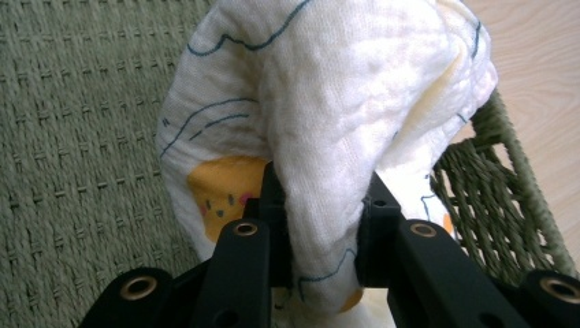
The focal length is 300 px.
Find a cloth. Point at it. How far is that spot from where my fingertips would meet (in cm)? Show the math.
Where the fingertips would meet: at (315, 183), depth ≈ 11.4 cm
Cloth: at (333, 88), depth ≈ 7.0 cm
Ahead = object depth - fingertip depth = 7.0 - 11.4 = -4.4 cm
Right of the fingertips ≈ 0.1 cm
Down from the fingertips ≈ -2.5 cm
Total distance = sqrt(ahead^2 + right^2 + down^2) = sqrt((-4.4)^2 + 0.1^2 + (-2.5)^2) = 5.1 cm
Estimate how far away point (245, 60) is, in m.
0.083
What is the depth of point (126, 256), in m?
0.174
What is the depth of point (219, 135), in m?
0.096
